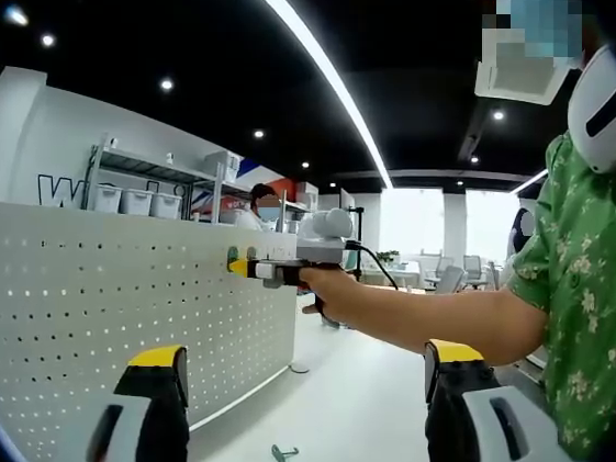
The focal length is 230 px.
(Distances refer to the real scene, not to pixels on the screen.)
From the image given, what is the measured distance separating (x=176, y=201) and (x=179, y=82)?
152.5cm

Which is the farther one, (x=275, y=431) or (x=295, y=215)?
(x=295, y=215)

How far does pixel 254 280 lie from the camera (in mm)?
446

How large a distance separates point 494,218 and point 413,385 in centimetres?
594.2

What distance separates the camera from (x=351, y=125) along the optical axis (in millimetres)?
3417

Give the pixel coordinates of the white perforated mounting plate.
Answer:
[77,311]

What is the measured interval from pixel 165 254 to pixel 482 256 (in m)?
6.14

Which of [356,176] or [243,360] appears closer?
[243,360]

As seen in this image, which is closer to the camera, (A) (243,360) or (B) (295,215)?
(A) (243,360)

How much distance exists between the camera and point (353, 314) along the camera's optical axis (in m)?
0.27

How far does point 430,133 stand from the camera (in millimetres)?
3271

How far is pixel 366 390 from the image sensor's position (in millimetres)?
453

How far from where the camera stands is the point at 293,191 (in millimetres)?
5378

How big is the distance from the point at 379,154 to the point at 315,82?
1699 mm

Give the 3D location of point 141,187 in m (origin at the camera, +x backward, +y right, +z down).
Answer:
(-2.196, -1.967, -0.540)

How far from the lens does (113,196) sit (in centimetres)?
148.3

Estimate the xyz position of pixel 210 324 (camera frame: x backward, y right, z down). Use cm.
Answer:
(-33.8, -16.2, 15.4)

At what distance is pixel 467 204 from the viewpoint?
480.3 centimetres
